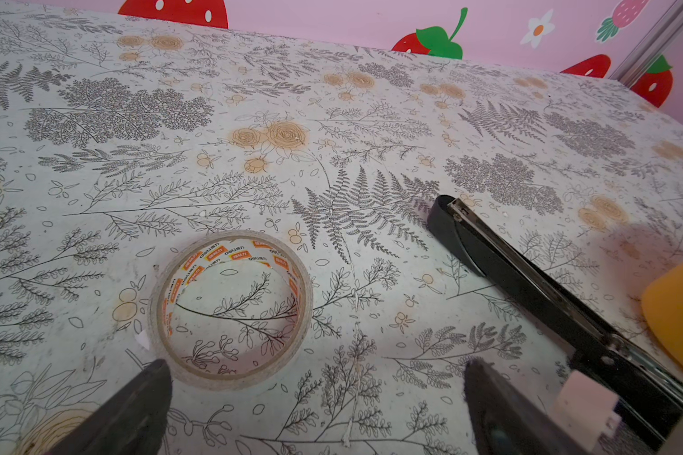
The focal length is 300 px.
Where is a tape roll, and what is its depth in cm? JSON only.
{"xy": [237, 378], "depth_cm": 14.8}
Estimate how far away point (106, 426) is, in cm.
7.1
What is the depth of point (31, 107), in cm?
27.6
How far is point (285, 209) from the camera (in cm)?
25.4
